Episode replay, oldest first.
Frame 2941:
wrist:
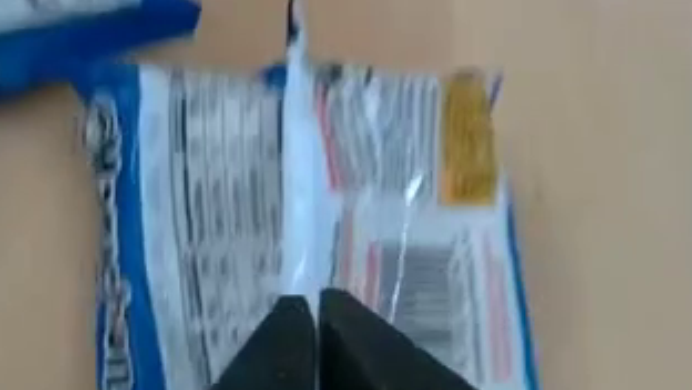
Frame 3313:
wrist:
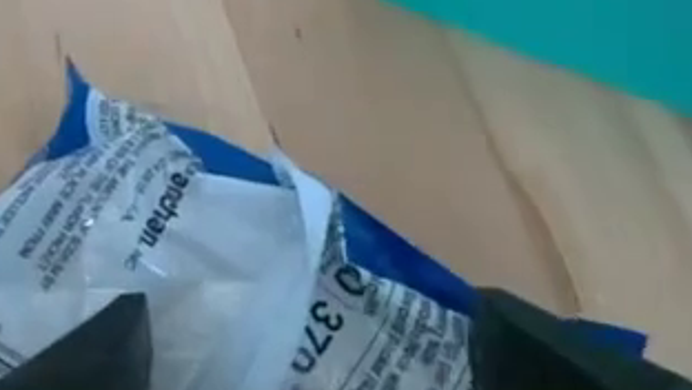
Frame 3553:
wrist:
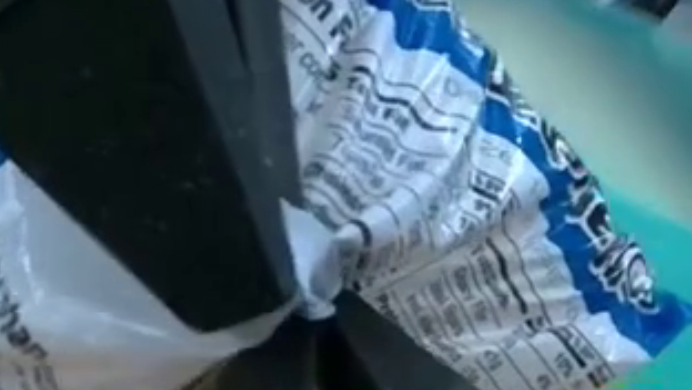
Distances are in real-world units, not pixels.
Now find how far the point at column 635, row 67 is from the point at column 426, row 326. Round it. roughly 23 cm
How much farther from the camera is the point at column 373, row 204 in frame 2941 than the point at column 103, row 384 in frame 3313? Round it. 9 cm
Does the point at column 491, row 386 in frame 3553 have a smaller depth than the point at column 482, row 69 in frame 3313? yes
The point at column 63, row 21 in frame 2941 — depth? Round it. roughly 17 cm
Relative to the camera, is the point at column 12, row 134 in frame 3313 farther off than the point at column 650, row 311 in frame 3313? no
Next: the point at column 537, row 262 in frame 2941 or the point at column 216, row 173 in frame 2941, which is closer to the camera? the point at column 216, row 173 in frame 2941
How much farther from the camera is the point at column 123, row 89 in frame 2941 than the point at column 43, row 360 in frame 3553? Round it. 6 cm
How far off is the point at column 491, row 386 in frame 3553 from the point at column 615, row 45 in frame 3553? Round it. roughly 23 cm
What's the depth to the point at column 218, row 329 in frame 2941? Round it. roughly 14 cm
